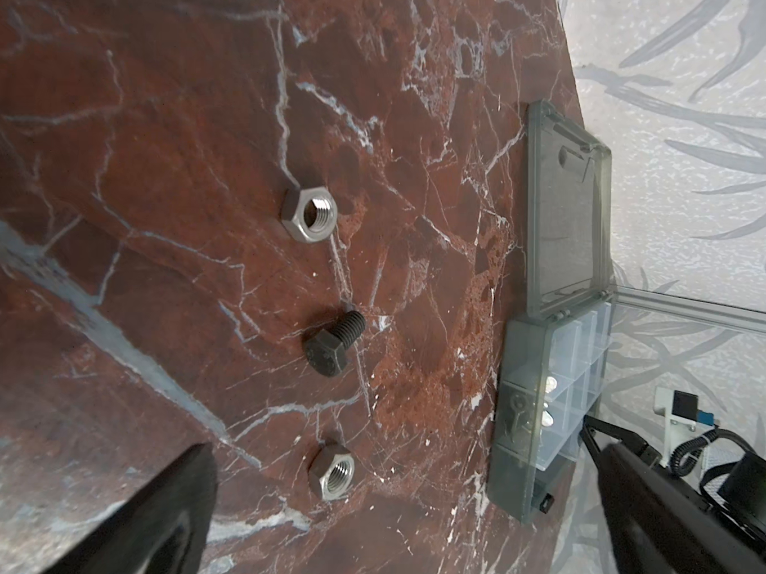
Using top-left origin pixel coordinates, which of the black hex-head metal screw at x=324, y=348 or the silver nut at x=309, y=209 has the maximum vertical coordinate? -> the black hex-head metal screw
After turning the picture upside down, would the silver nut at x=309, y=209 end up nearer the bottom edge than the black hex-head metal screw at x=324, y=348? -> yes
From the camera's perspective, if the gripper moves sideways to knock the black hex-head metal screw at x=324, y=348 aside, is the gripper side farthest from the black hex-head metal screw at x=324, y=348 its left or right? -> right
